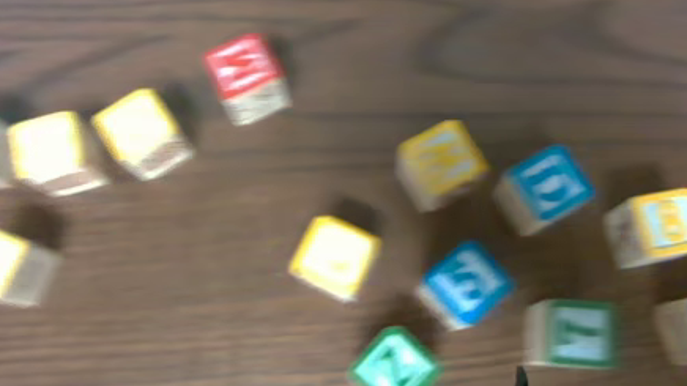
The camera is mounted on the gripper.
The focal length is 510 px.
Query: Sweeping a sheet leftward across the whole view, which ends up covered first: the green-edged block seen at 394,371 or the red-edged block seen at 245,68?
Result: The green-edged block.
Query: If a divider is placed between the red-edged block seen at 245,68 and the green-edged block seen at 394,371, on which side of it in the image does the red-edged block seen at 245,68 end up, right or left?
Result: Left.
